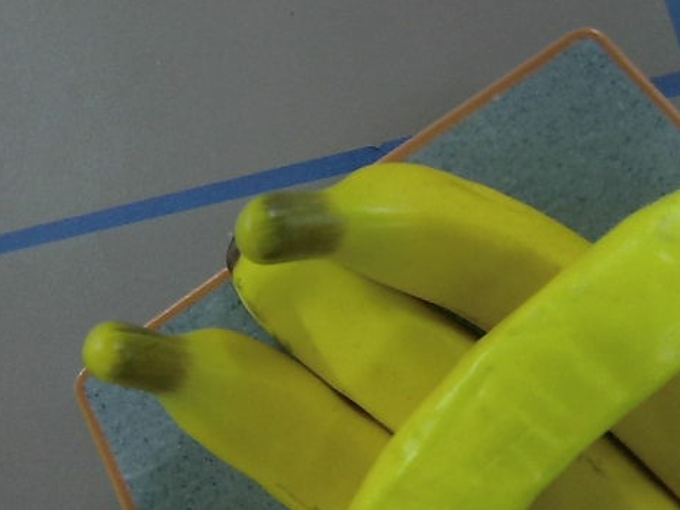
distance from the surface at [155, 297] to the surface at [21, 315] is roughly 70 mm
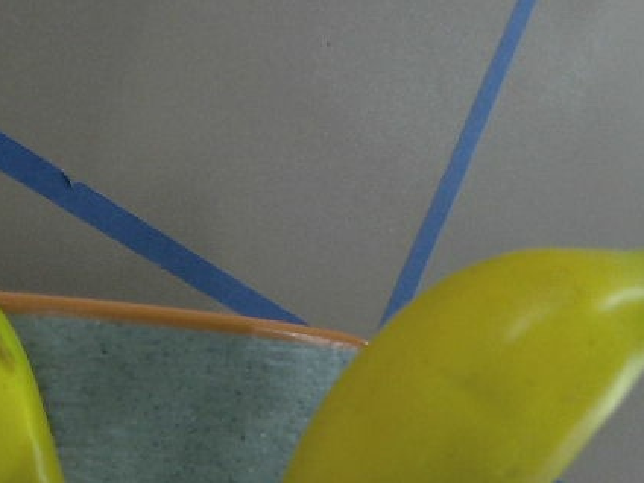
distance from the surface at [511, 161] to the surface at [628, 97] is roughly 101 mm
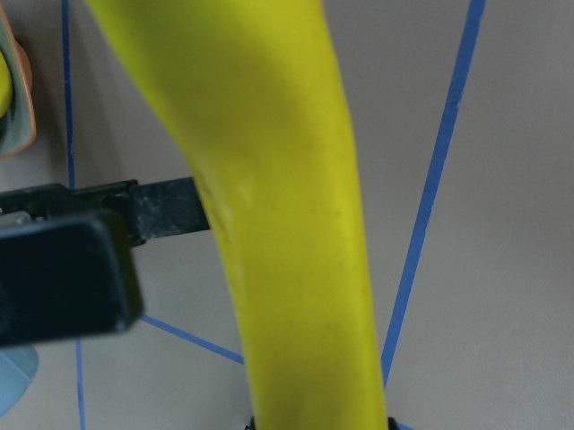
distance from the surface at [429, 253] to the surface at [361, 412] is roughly 245 mm
